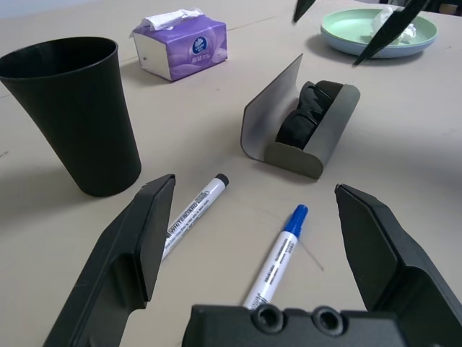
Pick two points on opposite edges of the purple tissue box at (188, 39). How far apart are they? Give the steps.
Real span ≈ 15.3 cm
Edges: (137, 57), (226, 27)
Apparent span = √((226 − 137)² + (57 − 27)²) = 94 px
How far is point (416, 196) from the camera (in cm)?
25.0
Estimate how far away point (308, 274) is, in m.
0.201
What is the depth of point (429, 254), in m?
0.208
